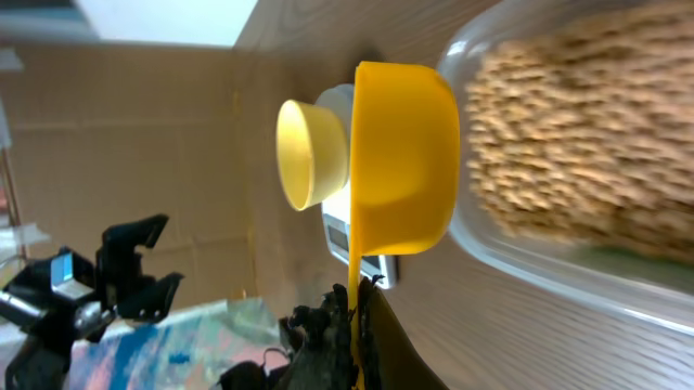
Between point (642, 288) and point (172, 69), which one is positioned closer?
point (642, 288)

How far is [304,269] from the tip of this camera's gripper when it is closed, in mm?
606

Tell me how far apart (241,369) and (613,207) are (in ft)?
2.144

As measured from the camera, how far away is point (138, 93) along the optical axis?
1019mm

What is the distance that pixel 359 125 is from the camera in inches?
3.71

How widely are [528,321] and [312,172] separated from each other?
0.212m

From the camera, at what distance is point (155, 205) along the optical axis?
1067 millimetres

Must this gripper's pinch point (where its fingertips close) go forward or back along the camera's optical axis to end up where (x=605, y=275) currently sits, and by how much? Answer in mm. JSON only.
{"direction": "forward", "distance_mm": 34}

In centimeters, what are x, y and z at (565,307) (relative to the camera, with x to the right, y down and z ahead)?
(13.5, 6.9, 21.2)

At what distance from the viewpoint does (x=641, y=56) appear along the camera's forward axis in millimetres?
125

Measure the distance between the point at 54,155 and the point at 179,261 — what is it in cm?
44.8

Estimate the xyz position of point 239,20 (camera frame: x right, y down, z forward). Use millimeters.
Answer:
(-265, -438, 885)

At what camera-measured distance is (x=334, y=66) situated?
0.460 metres

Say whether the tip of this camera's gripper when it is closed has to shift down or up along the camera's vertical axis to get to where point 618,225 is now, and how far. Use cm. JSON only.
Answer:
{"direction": "up", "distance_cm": 2.2}

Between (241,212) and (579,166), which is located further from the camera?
(241,212)

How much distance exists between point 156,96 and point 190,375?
900 millimetres

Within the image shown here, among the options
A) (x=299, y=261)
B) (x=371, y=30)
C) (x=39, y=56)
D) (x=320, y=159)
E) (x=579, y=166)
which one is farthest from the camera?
(x=39, y=56)

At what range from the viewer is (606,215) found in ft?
0.469

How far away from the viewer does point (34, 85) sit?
3.018ft

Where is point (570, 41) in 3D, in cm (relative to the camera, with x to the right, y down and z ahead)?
(9.2, -6.1, 14.1)

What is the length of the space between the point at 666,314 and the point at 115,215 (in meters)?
1.199

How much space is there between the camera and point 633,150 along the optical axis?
0.435ft

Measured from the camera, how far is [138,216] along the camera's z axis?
41.35 inches

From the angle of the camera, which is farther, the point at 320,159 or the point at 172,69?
the point at 172,69

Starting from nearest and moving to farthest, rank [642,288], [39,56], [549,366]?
1. [642,288]
2. [549,366]
3. [39,56]

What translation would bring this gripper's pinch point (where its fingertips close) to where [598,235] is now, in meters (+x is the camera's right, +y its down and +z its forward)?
(0.106, -0.017, 0.050)
